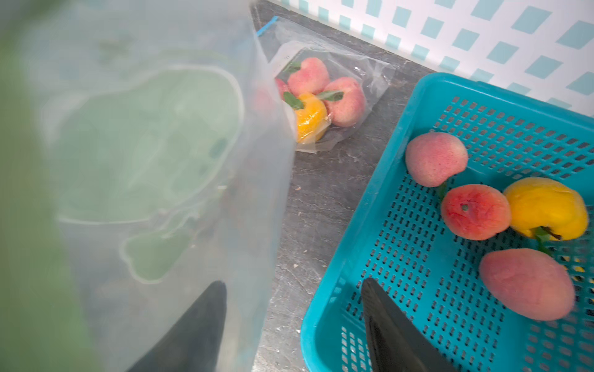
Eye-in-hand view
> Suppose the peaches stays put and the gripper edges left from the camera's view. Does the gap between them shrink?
No
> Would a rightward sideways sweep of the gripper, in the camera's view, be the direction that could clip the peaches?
Yes
